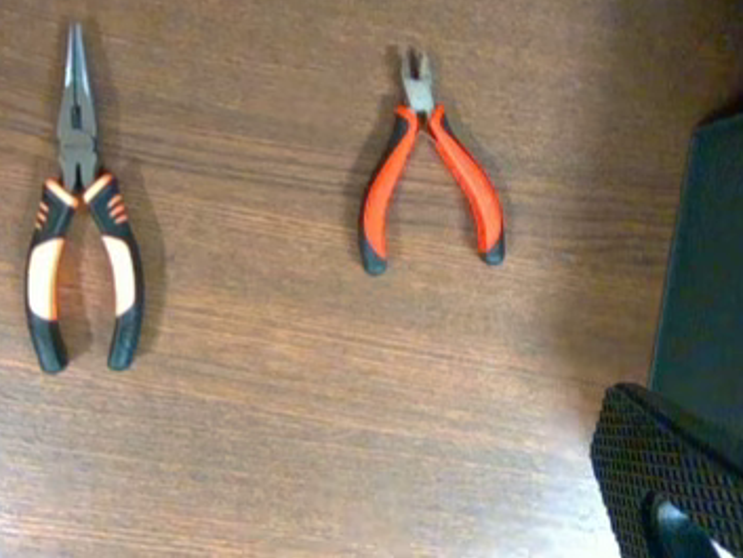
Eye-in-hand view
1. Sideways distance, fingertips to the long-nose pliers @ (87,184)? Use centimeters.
Something like 8.9 cm left.
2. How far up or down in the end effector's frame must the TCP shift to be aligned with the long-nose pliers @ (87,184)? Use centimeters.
The gripper should go 7.1 cm down.
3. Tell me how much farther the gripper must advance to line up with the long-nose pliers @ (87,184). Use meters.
Still 0.219 m.
